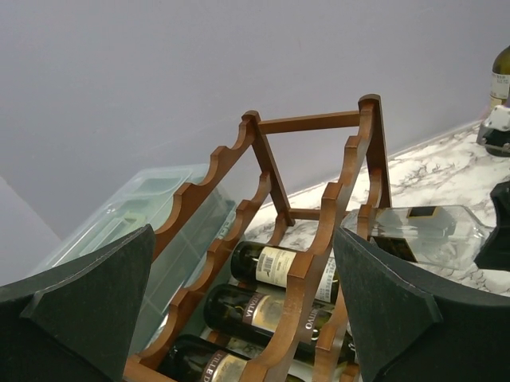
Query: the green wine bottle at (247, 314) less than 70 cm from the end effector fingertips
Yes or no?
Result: yes
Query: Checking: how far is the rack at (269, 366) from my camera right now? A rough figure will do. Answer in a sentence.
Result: From the lens, the rack at (269, 366) is about 20 cm away.
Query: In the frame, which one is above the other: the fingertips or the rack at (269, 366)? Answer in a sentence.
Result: In the frame, the fingertips are above the rack at (269, 366).
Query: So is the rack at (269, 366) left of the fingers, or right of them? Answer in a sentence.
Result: To line up with the rack at (269, 366), the gripper must shift right.
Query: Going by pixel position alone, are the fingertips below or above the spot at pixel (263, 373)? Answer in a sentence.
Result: The fingertips appear above the spot at pixel (263, 373) in the image.
